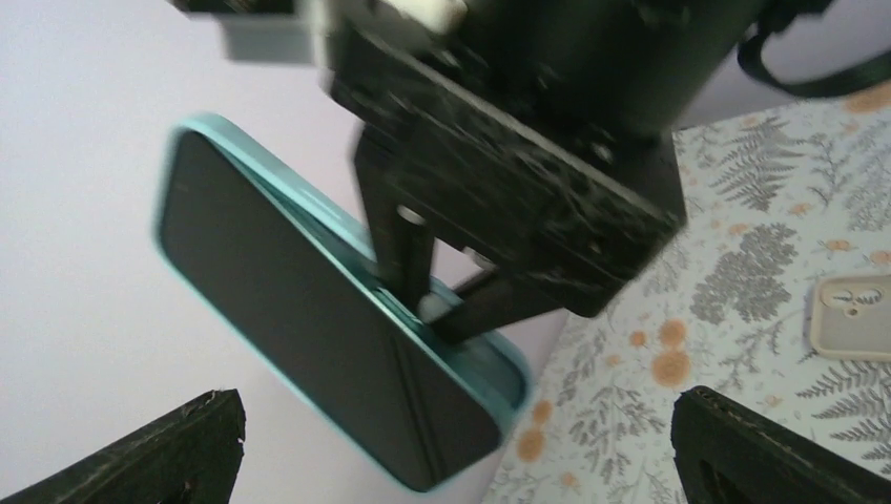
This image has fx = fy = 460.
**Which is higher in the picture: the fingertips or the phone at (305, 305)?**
In the picture, the phone at (305, 305) appears higher than the fingertips.

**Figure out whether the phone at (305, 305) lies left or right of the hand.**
My answer: left.

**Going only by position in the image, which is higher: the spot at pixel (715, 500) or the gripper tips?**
The gripper tips are higher in the image.

